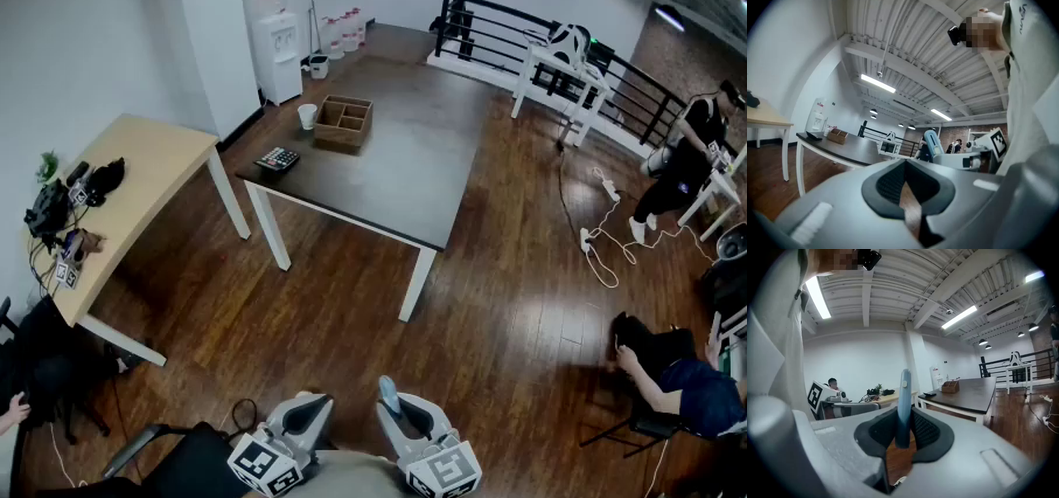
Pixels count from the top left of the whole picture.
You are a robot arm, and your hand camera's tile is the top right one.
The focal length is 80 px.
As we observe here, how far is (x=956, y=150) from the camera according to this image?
8.321 feet

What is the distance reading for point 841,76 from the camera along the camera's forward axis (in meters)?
2.111

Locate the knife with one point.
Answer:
(931, 146)

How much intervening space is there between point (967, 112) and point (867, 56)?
417.7cm

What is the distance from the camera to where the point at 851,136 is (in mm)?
1309

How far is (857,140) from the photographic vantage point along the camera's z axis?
115.1 centimetres

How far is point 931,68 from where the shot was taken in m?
1.808

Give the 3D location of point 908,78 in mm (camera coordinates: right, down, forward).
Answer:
(196, -1630, 2460)

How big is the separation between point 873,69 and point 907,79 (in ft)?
4.419

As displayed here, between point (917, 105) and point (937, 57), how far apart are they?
2748mm

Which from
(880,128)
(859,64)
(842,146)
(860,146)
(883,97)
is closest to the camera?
(842,146)

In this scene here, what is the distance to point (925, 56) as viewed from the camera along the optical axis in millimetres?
1505

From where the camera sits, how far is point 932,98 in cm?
320.6

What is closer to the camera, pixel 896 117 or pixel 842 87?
pixel 842 87

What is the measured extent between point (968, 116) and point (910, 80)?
2.958m

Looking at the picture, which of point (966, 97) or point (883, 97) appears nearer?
point (966, 97)

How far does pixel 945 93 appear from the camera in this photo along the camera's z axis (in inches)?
90.67

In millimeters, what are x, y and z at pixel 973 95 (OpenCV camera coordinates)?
(2498, -1010, 2108)
